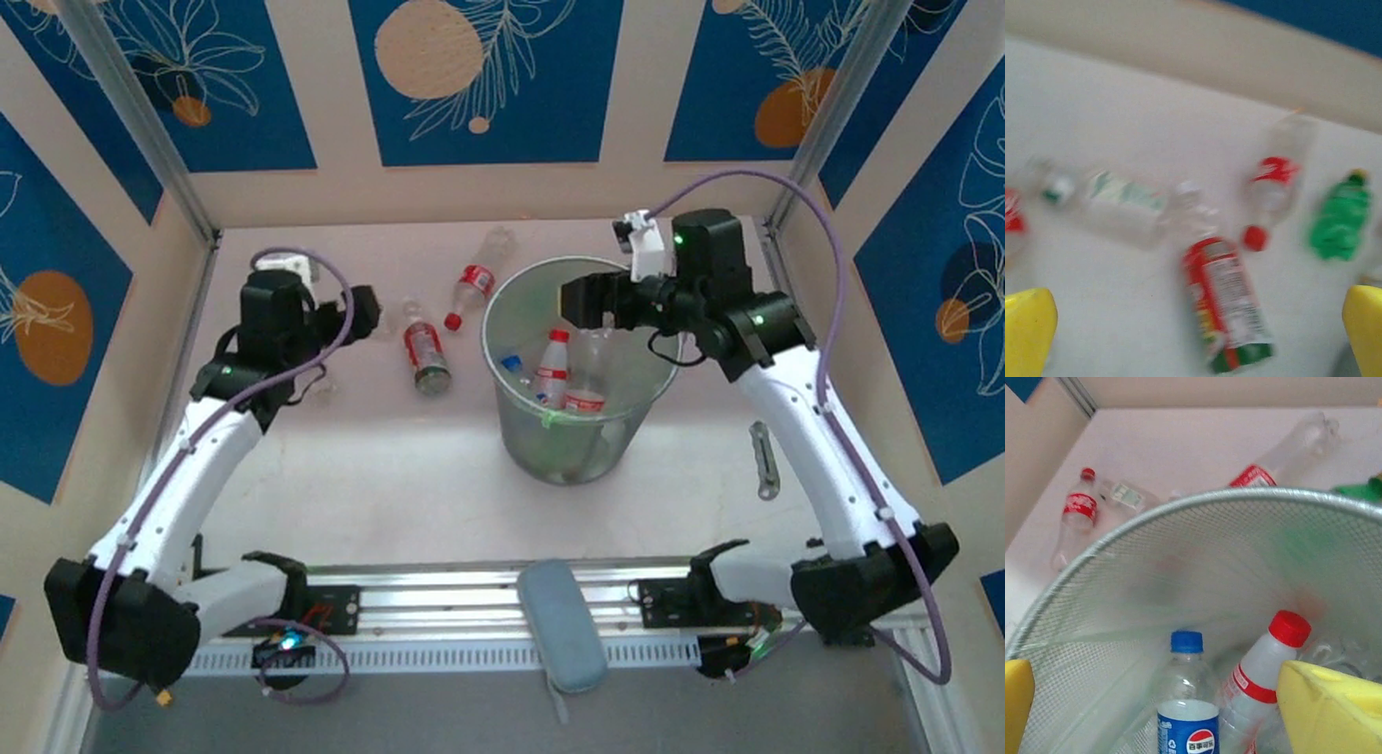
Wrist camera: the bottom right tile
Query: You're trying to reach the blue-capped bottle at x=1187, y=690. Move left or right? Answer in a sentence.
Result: Relative to my fingers, the blue-capped bottle at x=1187, y=690 is on my right.
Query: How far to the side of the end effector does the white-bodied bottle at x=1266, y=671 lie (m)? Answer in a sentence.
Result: The horizontal offset in the image from the tool tip to the white-bodied bottle at x=1266, y=671 is 0.096 m to the right.
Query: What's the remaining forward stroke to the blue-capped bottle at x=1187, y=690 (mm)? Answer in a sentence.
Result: The forward offset of the blue-capped bottle at x=1187, y=690 from the gripper's fingertips along the tool axis is 127 mm.
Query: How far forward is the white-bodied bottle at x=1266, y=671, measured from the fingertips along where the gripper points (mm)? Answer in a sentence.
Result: Looking down the gripper's axis, the fingertips are behind the white-bodied bottle at x=1266, y=671 by 126 mm.
